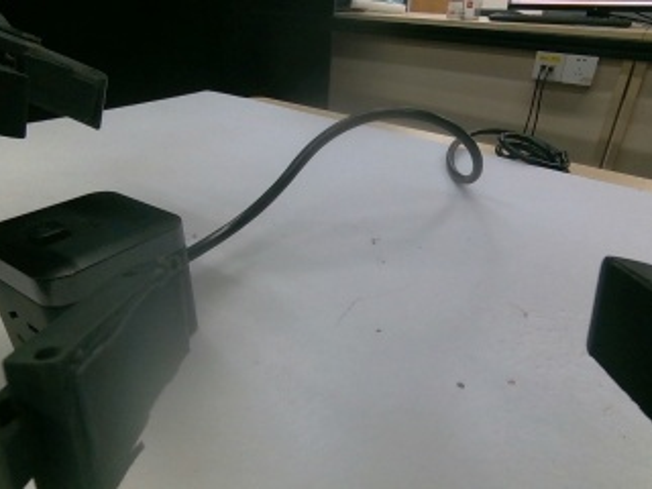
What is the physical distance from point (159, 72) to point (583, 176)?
971 mm

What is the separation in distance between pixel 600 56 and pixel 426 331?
4.549 feet

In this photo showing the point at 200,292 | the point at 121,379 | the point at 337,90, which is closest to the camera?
the point at 121,379

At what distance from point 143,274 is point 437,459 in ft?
0.413

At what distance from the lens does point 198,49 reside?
3.740 ft

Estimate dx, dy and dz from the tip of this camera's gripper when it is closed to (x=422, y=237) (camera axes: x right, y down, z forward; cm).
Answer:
(5.0, -1.1, 18.0)

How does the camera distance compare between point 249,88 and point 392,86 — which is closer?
point 249,88

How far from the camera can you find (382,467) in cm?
15.0

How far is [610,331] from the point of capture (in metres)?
0.082

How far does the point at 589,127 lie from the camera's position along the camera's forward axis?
131.6 cm

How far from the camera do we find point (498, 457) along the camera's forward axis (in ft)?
0.499

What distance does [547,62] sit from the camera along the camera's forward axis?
1302mm

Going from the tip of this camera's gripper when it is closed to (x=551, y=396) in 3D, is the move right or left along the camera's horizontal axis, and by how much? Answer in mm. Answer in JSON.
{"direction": "right", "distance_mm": 78}

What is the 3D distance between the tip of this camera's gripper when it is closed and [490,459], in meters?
0.091

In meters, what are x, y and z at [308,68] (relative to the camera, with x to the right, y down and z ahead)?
(-0.057, -0.612, 1.537)

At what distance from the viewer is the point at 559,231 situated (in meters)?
0.299

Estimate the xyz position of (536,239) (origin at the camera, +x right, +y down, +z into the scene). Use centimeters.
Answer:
(14.1, -0.3, 28.8)

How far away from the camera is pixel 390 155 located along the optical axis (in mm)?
432

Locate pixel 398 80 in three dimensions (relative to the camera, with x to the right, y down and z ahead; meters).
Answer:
(0.273, -0.614, 1.642)

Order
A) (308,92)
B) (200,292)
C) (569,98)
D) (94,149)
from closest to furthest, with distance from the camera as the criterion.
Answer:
(200,292)
(94,149)
(569,98)
(308,92)

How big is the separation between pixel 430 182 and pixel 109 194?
25.6 centimetres

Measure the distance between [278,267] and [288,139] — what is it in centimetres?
25.3

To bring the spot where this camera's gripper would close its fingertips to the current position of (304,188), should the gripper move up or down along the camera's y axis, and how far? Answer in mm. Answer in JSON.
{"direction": "up", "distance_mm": 52}

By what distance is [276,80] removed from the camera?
1.411 meters

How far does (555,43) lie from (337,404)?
4.787 feet

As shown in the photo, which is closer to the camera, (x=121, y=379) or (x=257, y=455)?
(x=121, y=379)

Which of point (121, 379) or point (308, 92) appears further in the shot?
point (308, 92)
